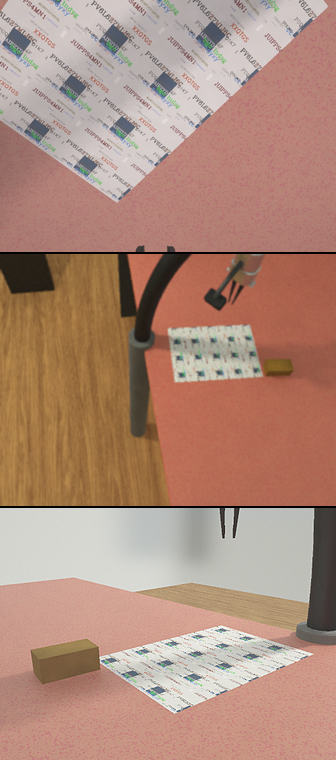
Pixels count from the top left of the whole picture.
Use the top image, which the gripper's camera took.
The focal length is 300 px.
- Who's farther from the camera here, pixel (216,16) or pixel (128,137)?
- Pixel (128,137).
- Is the distance from the camera to pixel (134,185) greater than the distance to pixel (216,4)?
- Yes.
- How long would a straight line from pixel (226,69) to pixel (216,4) be?
- Roughly 6.0 cm.
- Find the distance between pixel (323,157) and pixel (128,137).
- Roughly 21.6 cm.
- How far is pixel (226,69) from where the picture was taken?
- Roughly 28.7 cm.
- Guess how far pixel (323,157) is from the lens.
- Roughly 32.9 cm.
- From the camera's point of view, is pixel (91,152) more than 60 cm away?
- No.
